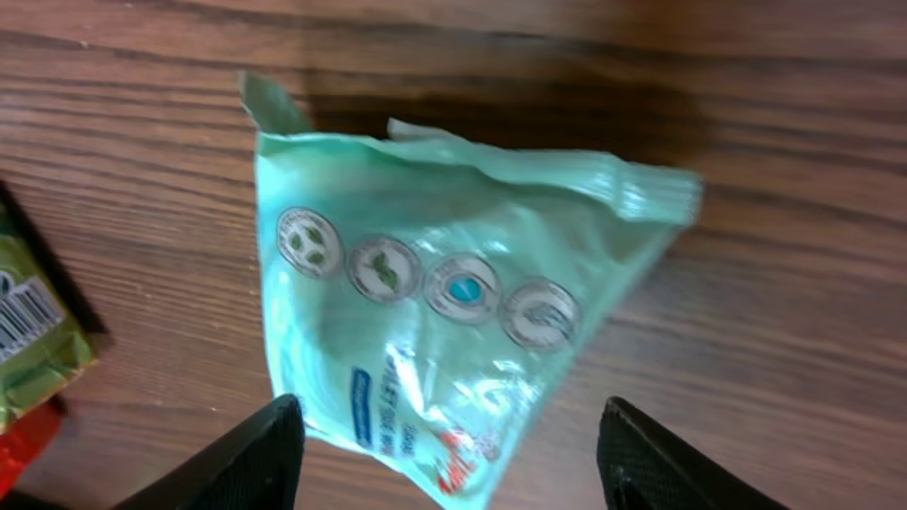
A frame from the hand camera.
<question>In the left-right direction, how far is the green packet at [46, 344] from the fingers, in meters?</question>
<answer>My estimate is 0.143 meters left.</answer>
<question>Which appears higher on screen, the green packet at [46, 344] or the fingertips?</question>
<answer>In the camera image, the green packet at [46, 344] appears higher than the fingertips.</answer>
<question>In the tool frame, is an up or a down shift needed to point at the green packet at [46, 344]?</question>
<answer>Move the gripper down.</answer>
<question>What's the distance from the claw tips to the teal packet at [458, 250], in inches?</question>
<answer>1.5 inches in a straight line.</answer>
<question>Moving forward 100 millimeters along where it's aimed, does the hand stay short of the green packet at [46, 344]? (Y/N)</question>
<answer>N</answer>
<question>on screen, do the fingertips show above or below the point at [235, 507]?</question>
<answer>The fingertips appear above the point at [235, 507] in the picture.</answer>
